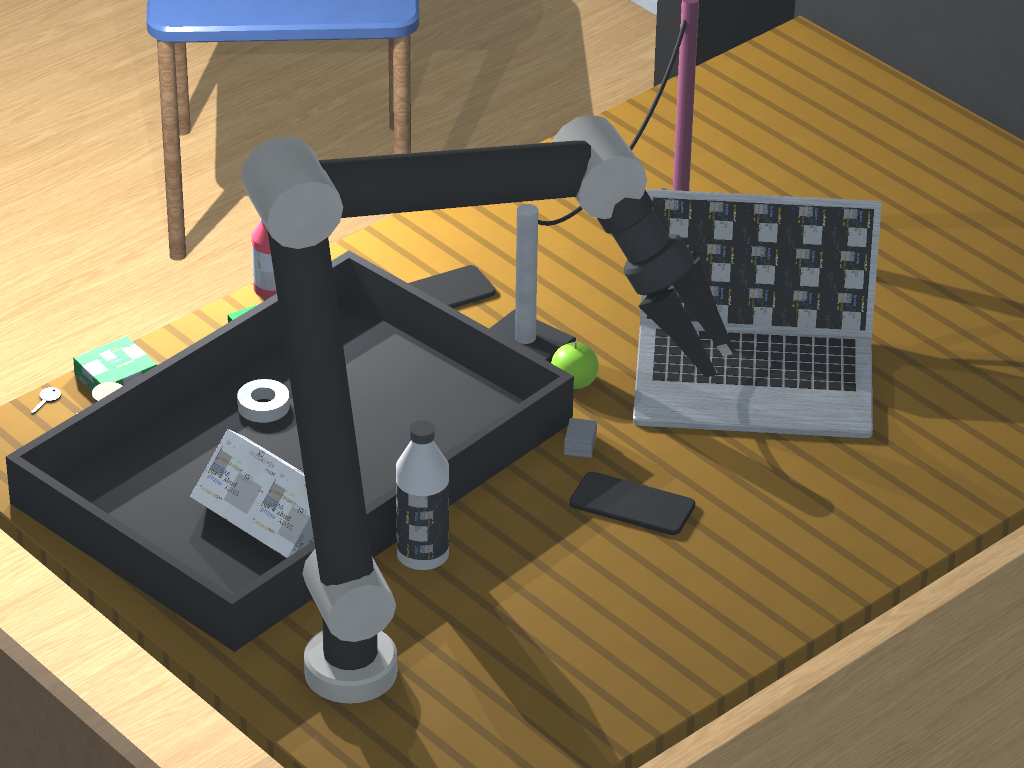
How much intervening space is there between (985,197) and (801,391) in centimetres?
54.6

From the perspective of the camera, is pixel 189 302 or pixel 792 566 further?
pixel 189 302

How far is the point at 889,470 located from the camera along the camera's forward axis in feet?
14.341

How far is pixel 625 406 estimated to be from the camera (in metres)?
4.469

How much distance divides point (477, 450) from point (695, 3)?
0.698 metres

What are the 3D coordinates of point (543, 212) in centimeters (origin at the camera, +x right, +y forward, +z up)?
(4.4, 481.2, 23.8)

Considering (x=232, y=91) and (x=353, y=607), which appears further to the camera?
(x=232, y=91)

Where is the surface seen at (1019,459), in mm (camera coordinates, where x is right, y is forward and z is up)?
(643, 4392, -96)

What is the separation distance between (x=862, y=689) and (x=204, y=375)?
1147mm

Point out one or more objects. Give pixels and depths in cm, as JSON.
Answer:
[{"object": "block", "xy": [580, 437], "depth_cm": 437.6}, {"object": "bottle", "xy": [422, 501], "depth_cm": 414.3}]

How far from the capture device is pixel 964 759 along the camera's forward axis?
192.81 inches

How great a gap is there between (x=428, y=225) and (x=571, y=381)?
0.483 metres

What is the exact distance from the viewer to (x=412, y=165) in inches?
145.39

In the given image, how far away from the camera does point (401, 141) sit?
5.708 metres

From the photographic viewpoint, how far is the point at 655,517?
14.041 ft

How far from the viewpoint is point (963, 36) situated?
16.324 feet

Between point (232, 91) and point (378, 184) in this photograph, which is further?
point (232, 91)

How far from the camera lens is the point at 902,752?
4.907 meters
